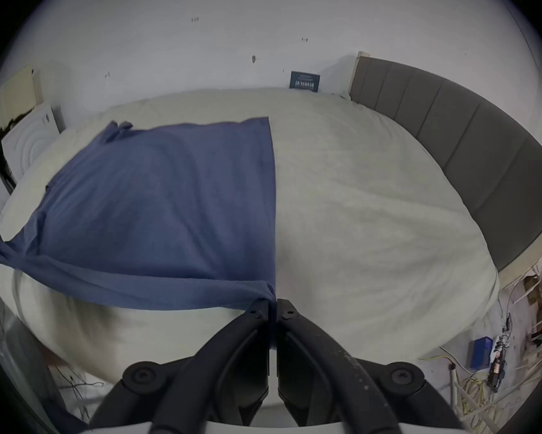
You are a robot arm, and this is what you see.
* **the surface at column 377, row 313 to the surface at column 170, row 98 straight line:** 1064 millimetres
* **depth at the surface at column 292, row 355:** 67 millimetres
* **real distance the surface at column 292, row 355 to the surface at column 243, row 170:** 240 millimetres
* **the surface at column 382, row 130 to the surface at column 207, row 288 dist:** 661 millimetres
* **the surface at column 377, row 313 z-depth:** 164 millimetres
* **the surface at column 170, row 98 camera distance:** 684 millimetres
